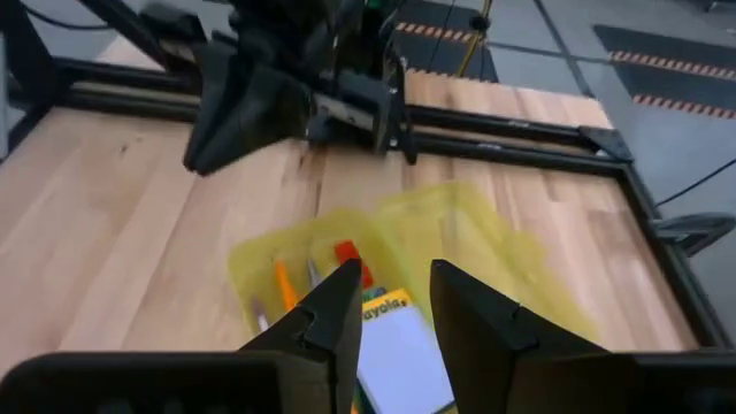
1. need distance pixel (x=618, y=96) to pixel (x=711, y=114)
[metres] Round it. Just the number.
0.60
2. I'd like the distance from the camera to pixel (x=179, y=29). [metres] Round it. Just the number.
0.25
3. Range to pixel (x=685, y=308), in metres? Round it. Just the number.
0.39
4. So how far away from us is pixel (x=237, y=239) in this picture, in metres? Round it. Just the number.
0.37
5. Distance, pixel (x=237, y=239) to pixel (x=685, y=308), in metres? Round it. Just the number.
0.47
6. what's the real distance pixel (x=422, y=274) to pixel (x=179, y=29)
[metres] Round it. Just the number.
0.28
7. camera distance: pixel (x=650, y=43) less than pixel (x=618, y=96)? (Y/N)
N.
8. Could you estimate how far pixel (x=422, y=274) is from the camera, in metres? Round it. Just the number.
0.37
